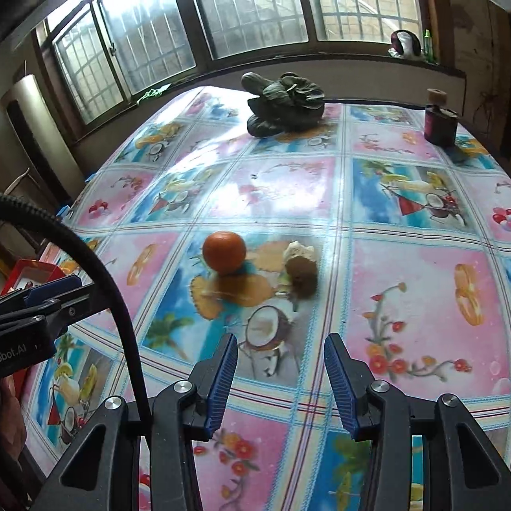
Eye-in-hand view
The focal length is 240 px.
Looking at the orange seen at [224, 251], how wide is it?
3.5 centimeters.

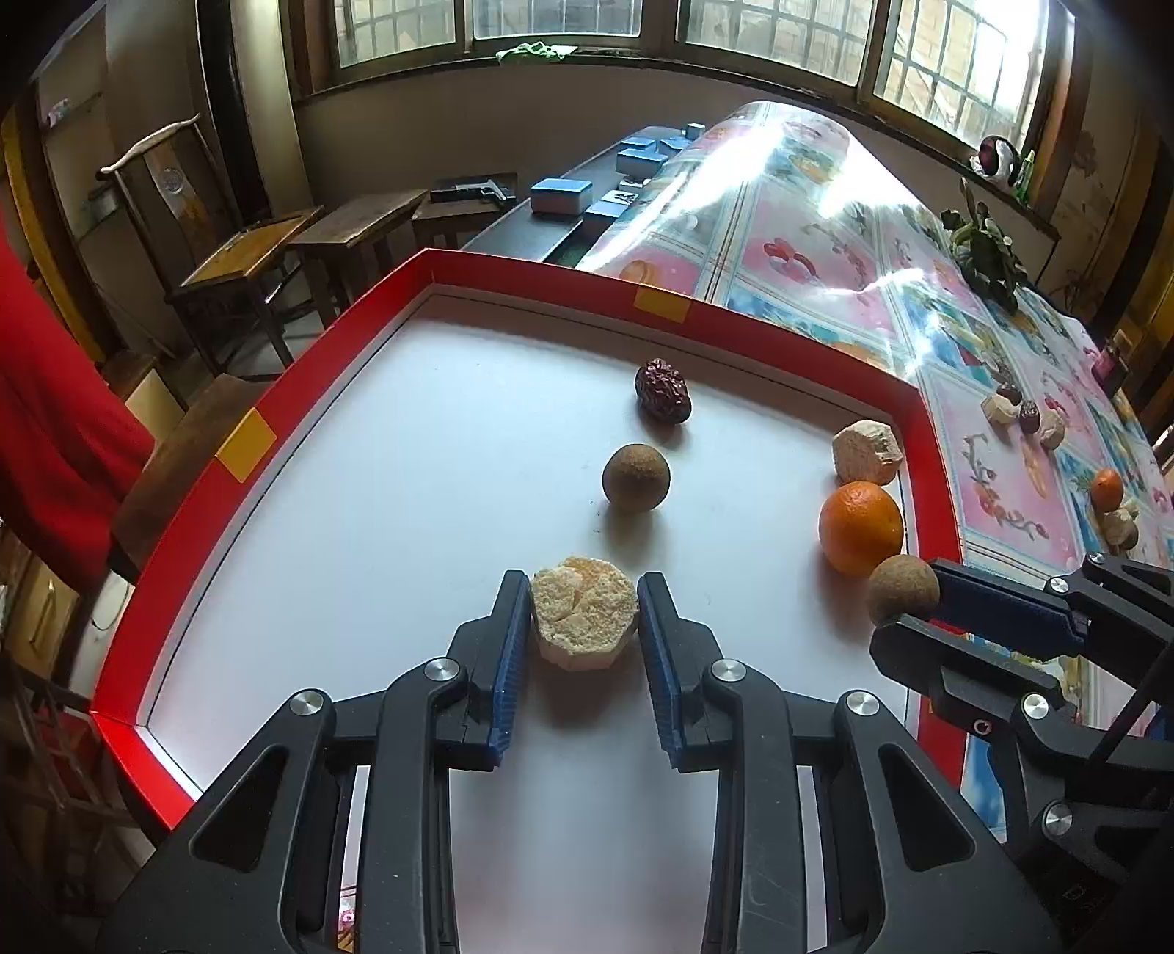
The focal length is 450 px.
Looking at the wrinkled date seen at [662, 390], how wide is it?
2.0 centimeters.

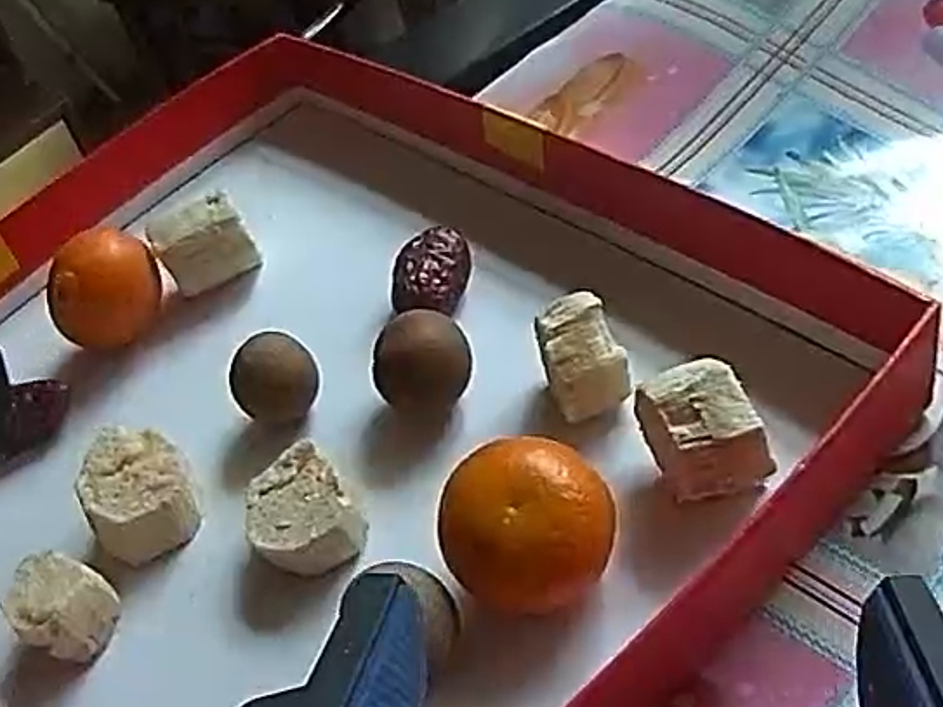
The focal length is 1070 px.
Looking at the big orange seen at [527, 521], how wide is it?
3.3 centimeters.

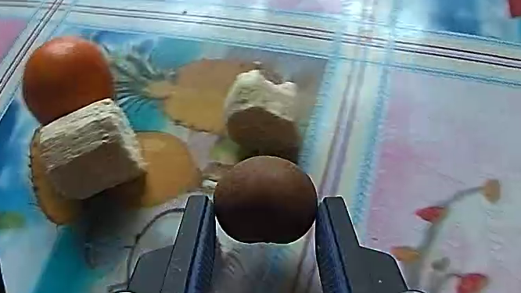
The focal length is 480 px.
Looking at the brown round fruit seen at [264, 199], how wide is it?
2.6 centimeters.

